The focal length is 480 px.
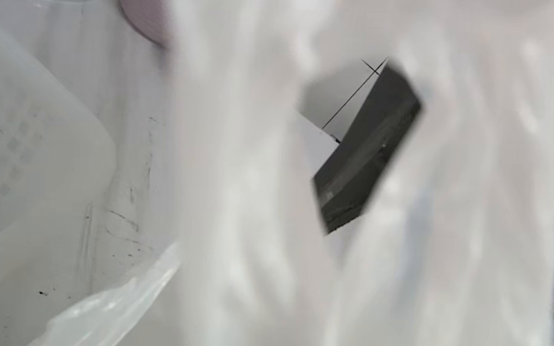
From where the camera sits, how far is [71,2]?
526 mm

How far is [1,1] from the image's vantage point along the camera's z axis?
0.47 metres

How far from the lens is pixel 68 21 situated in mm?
506

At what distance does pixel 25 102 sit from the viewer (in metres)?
0.32

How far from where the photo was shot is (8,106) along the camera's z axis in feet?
1.06

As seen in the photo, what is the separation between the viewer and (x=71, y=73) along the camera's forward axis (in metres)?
0.47

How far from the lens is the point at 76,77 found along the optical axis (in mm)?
469
